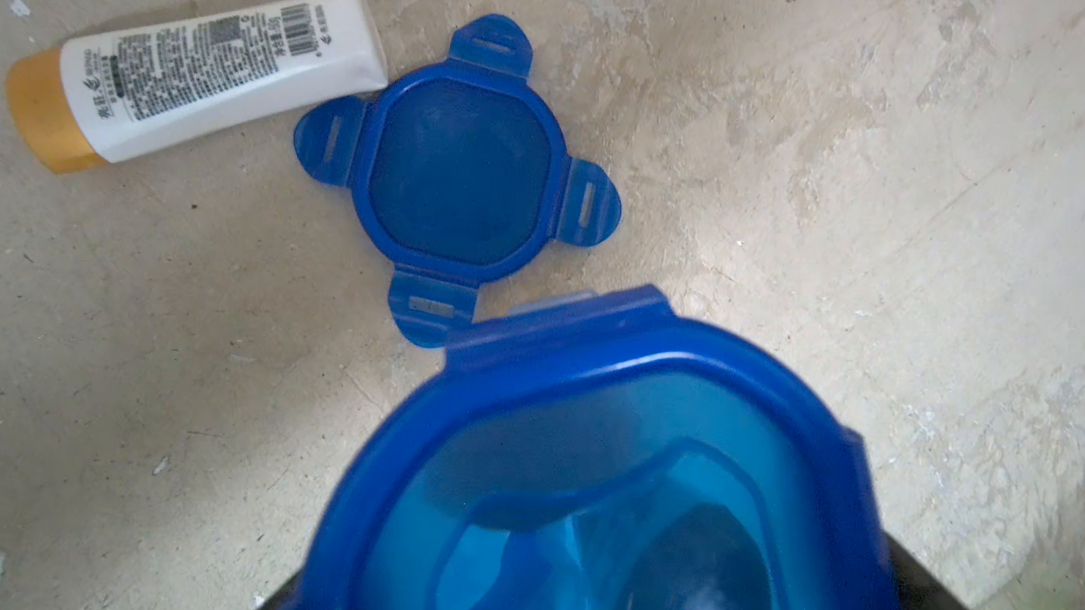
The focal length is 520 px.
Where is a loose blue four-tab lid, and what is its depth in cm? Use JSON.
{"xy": [462, 172], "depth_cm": 21.1}
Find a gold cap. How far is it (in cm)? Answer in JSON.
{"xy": [53, 112], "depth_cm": 17.7}
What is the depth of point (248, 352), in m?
0.201
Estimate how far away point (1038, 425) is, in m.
0.247
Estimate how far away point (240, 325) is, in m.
0.201
